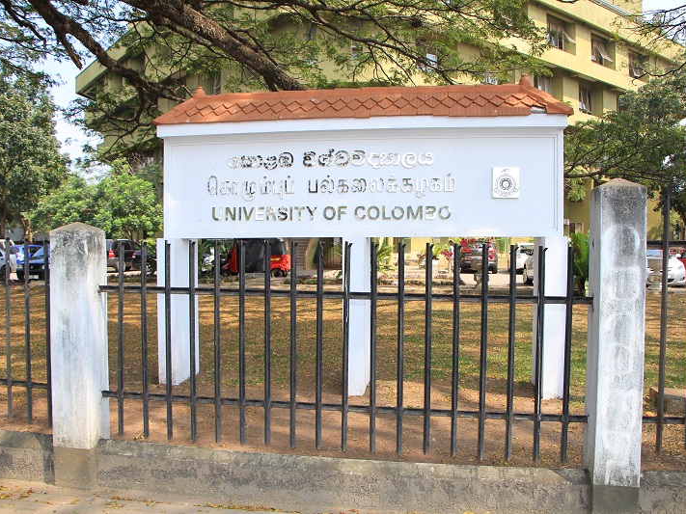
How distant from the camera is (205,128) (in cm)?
559

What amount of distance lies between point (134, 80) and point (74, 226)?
8.88 meters

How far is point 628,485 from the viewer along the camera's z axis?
3.54 metres

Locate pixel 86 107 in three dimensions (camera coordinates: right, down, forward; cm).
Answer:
(-657, -383, 1569)

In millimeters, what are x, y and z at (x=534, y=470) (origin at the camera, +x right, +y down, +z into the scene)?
(1174, 1310, 3706)

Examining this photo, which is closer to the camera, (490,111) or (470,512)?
(470,512)

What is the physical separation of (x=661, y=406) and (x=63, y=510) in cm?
381

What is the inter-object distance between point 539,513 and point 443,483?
0.60 metres

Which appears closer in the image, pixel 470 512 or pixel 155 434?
pixel 470 512

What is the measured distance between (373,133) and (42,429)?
3.60 meters

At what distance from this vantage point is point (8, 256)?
4.58 meters

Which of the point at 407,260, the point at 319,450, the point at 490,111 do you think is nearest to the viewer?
the point at 319,450

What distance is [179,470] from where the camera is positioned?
13.3 feet

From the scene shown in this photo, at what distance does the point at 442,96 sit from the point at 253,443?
129 inches

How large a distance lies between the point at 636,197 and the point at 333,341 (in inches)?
248

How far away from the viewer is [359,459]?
393cm

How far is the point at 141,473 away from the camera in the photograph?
4.15m

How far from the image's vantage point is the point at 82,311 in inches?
166

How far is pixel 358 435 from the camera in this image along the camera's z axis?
466cm

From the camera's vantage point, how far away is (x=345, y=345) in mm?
3920

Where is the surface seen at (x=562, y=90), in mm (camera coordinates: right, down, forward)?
(11749, -8952, 32316)

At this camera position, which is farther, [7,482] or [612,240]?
[7,482]

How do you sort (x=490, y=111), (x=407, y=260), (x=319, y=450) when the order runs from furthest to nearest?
(x=407, y=260) > (x=490, y=111) > (x=319, y=450)
